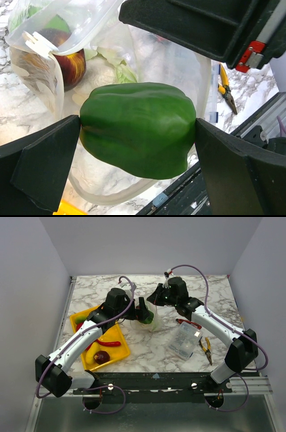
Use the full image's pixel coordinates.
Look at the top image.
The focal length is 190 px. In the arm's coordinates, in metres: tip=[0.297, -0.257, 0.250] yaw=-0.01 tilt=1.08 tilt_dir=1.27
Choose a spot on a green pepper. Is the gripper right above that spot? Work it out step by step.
Green pepper: at (138, 143)
Where the gripper would land: (134, 122)
Gap right in the image ≈ -0.008 m, after correcting for the viewing angle (in raw pixels, the point is right of the landing spot)
Gap up in the image ≈ -0.013 m
Image right, in the arm's axes = (cos(yaw), sin(yaw)) = (cos(-0.01), sin(-0.01)) = (1.000, -0.010)
Image up, in the arm's axes = (-sin(yaw), cos(yaw)) = (0.010, 1.000)
Move = gap right × image right + gap up × image up = -0.008 × (1.000, -0.010) + (-0.013) × (0.010, 1.000) = (-0.008, -0.013) m
New position = tip + move = (0.297, -0.257) + (-0.008, -0.013) = (0.289, -0.270) m
Distance to move = √((-0.008)² + (-0.013)²) = 0.015 m
Lined up (within 0.02 m)? 0.015 < 0.02, so yes
